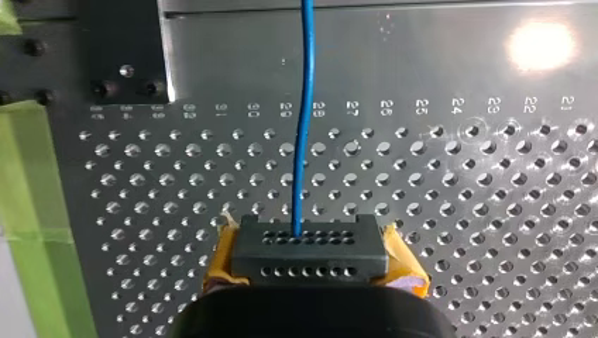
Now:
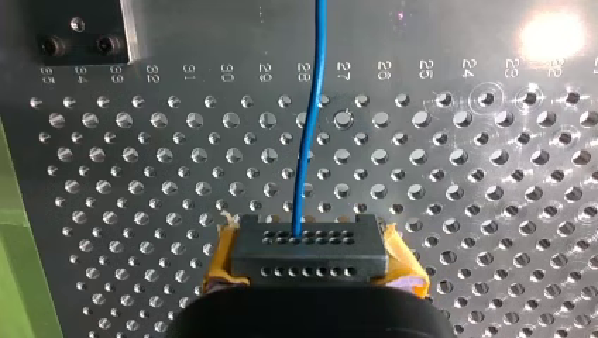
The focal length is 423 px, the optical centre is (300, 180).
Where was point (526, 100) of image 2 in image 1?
[506, 131]
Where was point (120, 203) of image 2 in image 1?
[156, 221]
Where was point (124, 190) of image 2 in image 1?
[160, 210]
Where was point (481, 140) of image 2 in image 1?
[469, 165]
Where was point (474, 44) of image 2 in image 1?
[461, 86]
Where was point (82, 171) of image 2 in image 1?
[123, 193]
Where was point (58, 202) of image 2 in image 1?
[100, 221]
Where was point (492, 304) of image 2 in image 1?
[482, 306]
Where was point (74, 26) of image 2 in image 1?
[123, 72]
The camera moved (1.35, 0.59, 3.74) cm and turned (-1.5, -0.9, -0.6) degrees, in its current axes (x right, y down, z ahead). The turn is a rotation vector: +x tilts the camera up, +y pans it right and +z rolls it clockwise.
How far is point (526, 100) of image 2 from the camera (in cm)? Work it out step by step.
In image 1: (506, 131)
Lens distortion: small
Without the rotation = (506, 131) rotated by (1.5, 0.9, 0.6) degrees = (516, 122)
Parallax in y = 122 − 100 = 22 px
Pixels from centre = 122 − 180 = -58 px
Depth = (focal length × move down − pixels from centre × move ahead) / parallax = (423 × 0.59 − (-58) × 3.74) / 22 = (249.57 − (-216.92)) / 22 = 466.49 / 22 = 21.2 cm
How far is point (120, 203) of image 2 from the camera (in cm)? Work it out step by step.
In image 1: (156, 221)
Lens distortion: small
Without the rotation = (156, 221) rotated by (1.5, 0.9, 0.6) degrees = (163, 208)
Parallax in x = 163 − 120 = 43 px
Pixels from centre = 163 − 300 = -137 px
Depth = (focal length × move right − pixels from centre × move ahead) / parallax = (423 × 1.35 − (-137) × 3.74) / 43 = (571.05 − (-512.38)) / 43 = 1083.43 / 43 = 25.2 cm
